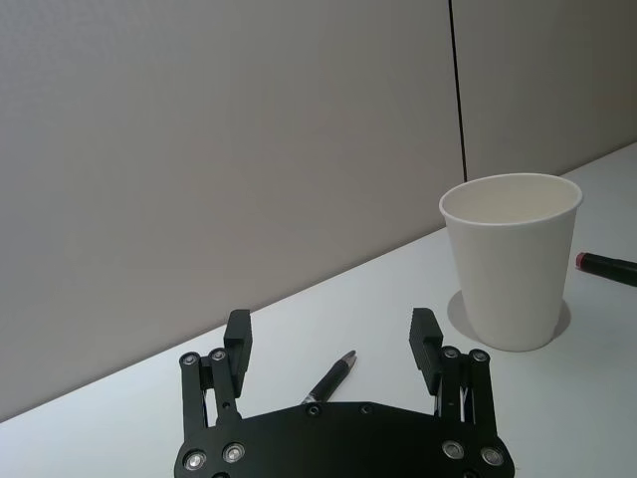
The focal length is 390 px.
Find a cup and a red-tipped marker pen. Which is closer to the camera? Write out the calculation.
Cup: pixel (519, 289), depth ≈ 26.3 cm
Red-tipped marker pen: pixel (615, 269), depth ≈ 32.6 cm
Depths: 26.3 < 32.6
Answer: cup
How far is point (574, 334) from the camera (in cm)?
29.0
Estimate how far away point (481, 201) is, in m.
0.301
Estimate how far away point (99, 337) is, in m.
0.372
